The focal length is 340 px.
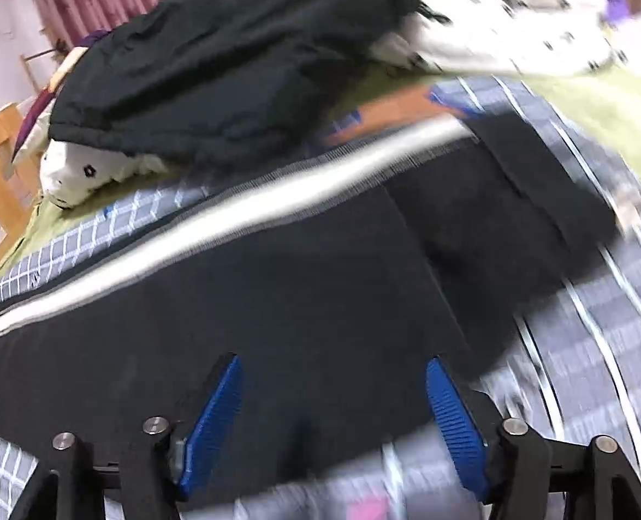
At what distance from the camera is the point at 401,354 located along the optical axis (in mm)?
168

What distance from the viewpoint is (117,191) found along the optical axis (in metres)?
0.539

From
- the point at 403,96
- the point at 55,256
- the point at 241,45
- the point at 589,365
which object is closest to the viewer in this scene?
the point at 589,365

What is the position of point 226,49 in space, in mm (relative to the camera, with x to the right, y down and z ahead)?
(-110, -243, 322)

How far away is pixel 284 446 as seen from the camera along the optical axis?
15.3 cm

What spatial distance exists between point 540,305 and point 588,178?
12.9 cm

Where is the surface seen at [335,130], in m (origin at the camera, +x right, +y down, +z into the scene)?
(0.017, -0.157, 0.386)

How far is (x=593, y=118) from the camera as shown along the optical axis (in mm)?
281

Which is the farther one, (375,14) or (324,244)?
(375,14)

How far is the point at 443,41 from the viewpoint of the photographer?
425 mm

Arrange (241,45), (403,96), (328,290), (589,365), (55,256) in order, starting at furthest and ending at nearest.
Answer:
(55,256) > (403,96) > (241,45) > (328,290) > (589,365)

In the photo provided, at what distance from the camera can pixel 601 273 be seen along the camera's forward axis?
0.160 metres

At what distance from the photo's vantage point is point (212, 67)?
33.3 cm

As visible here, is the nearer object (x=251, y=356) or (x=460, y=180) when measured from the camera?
(x=251, y=356)

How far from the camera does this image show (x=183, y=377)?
0.634ft

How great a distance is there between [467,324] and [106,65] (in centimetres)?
56.2

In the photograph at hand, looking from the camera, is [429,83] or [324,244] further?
[429,83]

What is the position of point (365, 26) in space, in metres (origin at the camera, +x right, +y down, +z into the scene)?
(0.052, -0.288, 0.340)

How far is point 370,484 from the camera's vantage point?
135 mm

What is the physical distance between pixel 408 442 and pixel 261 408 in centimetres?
7.9

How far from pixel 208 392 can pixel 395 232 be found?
155 mm

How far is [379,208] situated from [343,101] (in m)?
0.285

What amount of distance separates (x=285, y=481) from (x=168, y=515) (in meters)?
0.117
